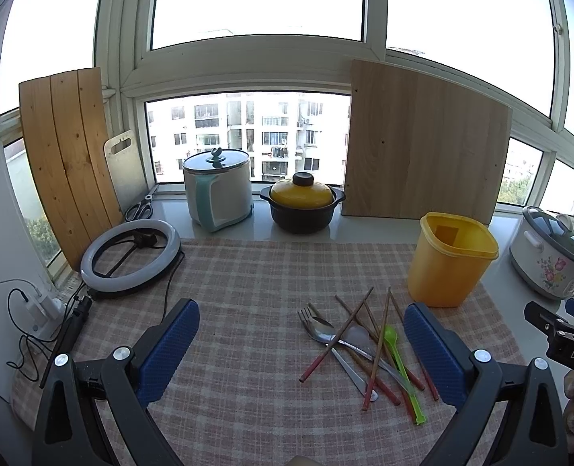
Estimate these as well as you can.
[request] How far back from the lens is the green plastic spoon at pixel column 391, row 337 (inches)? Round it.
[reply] 13
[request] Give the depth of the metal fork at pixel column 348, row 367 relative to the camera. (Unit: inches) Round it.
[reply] 12
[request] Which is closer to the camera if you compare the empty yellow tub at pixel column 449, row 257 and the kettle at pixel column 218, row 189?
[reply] empty yellow tub
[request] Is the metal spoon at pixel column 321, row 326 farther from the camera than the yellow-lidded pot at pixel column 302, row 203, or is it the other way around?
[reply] yellow-lidded pot
